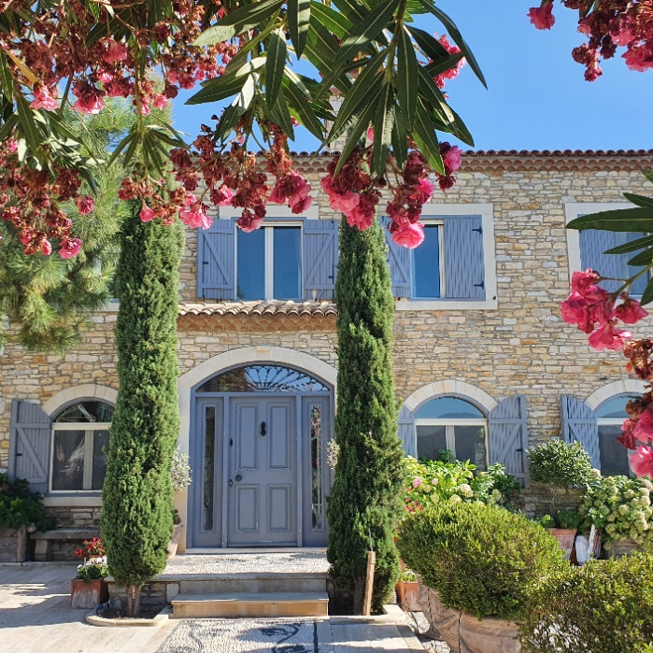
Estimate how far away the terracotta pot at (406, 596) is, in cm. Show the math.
Endpoints: (407, 581), (407, 611)
Actual span ~ 32.5 cm
Span in pixels = 611 - 581 = 30 px
Focal length ~ 680 px
Depth = focal length * actual span / span in pixels = 680 * 32.5 / 30 = 736.7 cm
